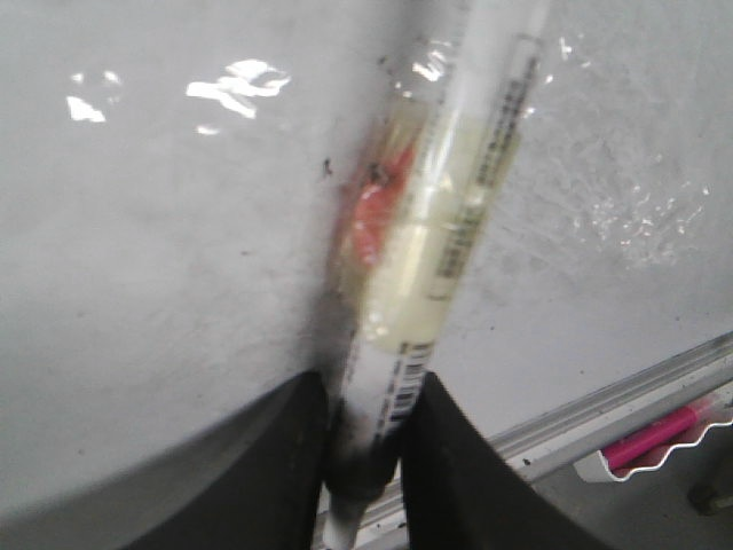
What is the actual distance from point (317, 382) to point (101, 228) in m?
0.054

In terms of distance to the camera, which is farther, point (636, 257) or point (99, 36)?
point (636, 257)

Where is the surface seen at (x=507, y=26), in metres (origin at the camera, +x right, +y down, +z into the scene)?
(0.020, -0.032, 0.081)

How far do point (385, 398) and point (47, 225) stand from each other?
6.2 centimetres

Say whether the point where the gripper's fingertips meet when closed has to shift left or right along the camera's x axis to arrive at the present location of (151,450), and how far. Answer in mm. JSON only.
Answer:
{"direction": "left", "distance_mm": 41}

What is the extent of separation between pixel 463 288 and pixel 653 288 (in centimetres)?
7.9

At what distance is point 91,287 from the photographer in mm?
95

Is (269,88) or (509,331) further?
(509,331)

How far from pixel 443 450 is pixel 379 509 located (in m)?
0.064

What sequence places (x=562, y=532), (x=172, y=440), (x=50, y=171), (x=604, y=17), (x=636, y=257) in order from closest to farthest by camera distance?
(x=562, y=532), (x=50, y=171), (x=172, y=440), (x=604, y=17), (x=636, y=257)

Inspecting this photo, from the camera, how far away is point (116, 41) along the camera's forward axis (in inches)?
3.37

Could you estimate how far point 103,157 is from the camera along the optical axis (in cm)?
9.0

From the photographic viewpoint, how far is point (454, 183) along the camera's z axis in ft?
0.283

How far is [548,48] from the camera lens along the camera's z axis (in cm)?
12.8

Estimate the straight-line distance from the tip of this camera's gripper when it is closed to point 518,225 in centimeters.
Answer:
6.1

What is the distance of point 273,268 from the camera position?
11.1 centimetres

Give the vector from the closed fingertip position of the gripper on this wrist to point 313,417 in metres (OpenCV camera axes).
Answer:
(-0.010, -0.001, -0.008)

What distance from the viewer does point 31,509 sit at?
0.335 feet

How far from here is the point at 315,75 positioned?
0.103m

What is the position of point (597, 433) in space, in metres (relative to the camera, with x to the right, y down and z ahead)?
(0.074, 0.058, 0.182)

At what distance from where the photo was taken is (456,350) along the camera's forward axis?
5.70 inches

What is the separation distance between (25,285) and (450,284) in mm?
68

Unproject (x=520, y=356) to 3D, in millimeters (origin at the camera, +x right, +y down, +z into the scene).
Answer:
(43, 29, 158)

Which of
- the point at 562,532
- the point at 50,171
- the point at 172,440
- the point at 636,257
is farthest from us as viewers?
the point at 636,257

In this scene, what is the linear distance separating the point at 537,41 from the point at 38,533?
5.51 inches

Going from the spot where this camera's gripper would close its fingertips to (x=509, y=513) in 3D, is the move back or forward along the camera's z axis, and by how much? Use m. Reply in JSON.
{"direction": "back", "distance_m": 0.044}
